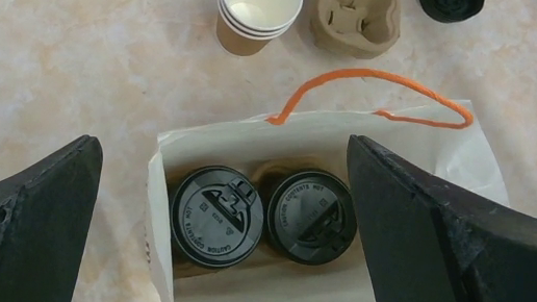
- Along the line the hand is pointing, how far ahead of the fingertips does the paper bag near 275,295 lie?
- 2.7 centimetres
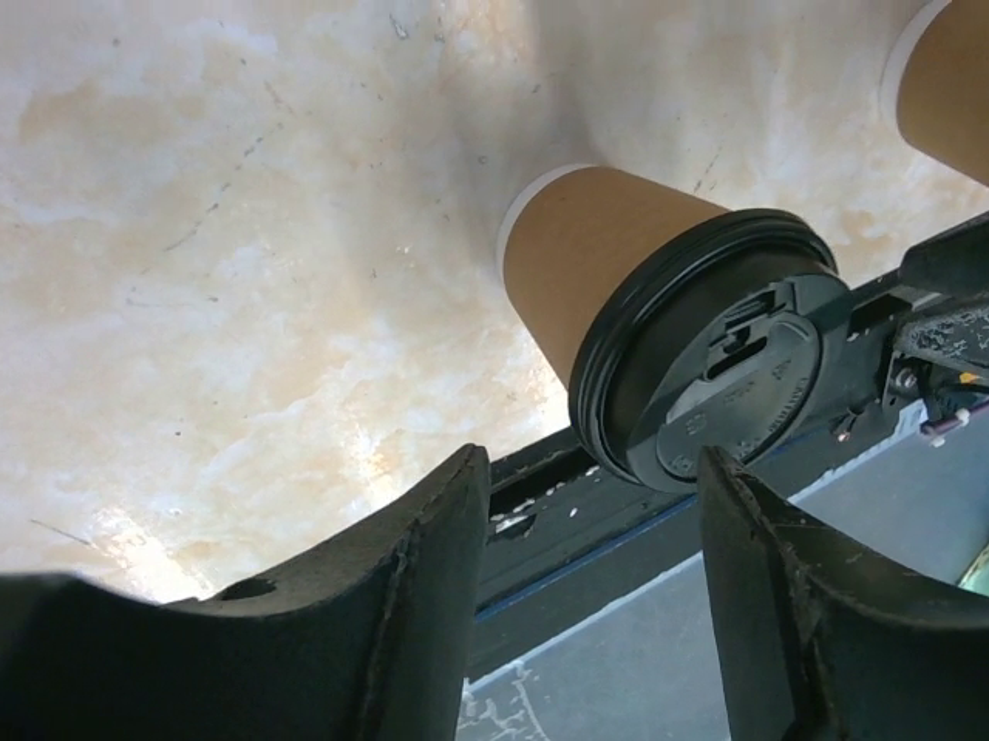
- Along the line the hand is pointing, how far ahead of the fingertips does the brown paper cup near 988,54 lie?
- 17.1 centimetres
